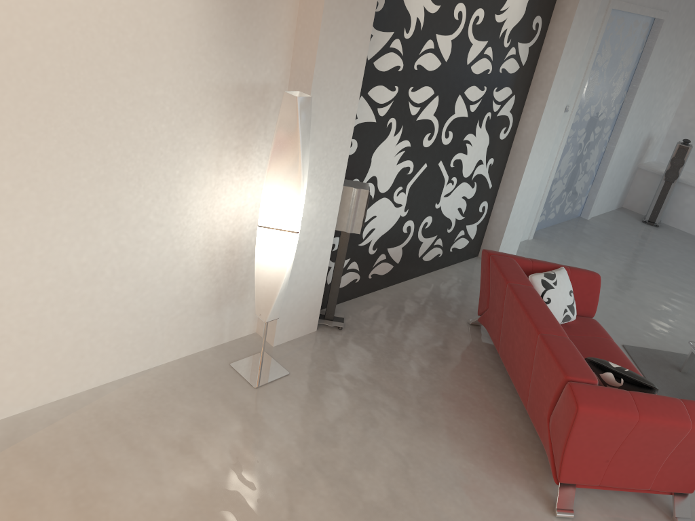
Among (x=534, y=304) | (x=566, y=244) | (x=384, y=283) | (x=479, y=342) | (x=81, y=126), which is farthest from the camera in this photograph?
(x=566, y=244)

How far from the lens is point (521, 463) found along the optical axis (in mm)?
3543

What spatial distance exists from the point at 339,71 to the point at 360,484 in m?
2.29

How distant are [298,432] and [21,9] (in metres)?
2.47

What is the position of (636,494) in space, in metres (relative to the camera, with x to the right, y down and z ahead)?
(1.67, 1.36, 3.48)

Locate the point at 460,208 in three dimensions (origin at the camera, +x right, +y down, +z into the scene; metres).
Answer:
(1.03, -0.47, 5.49)

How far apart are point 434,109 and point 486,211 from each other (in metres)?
1.63

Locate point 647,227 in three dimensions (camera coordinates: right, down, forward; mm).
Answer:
(3985, -438, 8005)

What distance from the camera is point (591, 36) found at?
228 inches

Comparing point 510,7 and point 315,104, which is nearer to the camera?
point 315,104

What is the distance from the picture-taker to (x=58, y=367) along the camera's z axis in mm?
3249

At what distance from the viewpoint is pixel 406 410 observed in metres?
3.79

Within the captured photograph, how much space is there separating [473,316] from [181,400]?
254cm

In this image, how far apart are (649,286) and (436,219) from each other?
2628 millimetres

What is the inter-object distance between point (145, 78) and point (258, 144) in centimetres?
81

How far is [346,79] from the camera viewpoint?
352 centimetres

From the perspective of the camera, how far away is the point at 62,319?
314 cm

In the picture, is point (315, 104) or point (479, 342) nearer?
point (315, 104)

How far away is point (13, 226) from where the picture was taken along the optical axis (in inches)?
108

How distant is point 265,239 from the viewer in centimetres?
336

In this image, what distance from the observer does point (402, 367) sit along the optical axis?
13.7 feet

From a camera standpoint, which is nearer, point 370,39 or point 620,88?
point 370,39

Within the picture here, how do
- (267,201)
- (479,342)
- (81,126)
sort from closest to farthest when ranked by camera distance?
(81,126) < (267,201) < (479,342)
